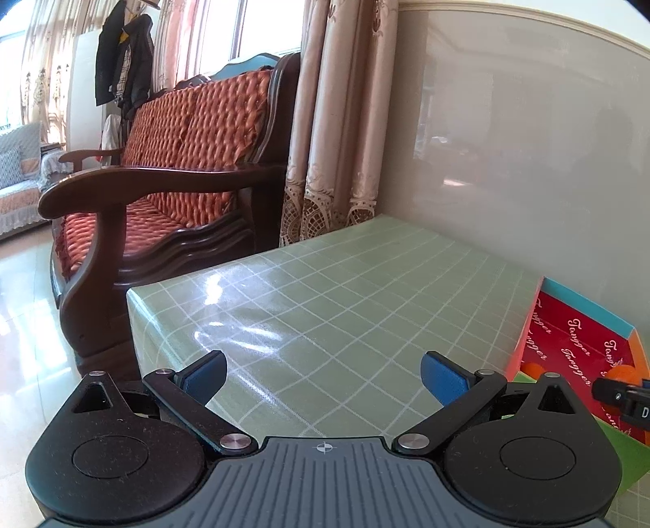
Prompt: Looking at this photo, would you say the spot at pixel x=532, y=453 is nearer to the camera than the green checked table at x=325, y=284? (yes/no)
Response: yes

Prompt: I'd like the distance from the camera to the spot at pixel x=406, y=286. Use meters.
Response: 0.365 meters

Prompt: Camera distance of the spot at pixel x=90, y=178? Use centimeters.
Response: 37.4 centimeters

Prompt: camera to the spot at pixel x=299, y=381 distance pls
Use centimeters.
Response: 21.3 centimeters

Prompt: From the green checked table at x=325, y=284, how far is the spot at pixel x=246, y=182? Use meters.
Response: 0.412 meters

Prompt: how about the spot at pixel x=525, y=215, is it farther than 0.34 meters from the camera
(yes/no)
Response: yes

